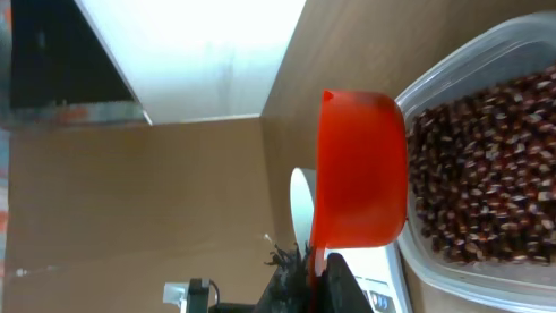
The white scale near <373, 262> is positioned to the gripper's right.
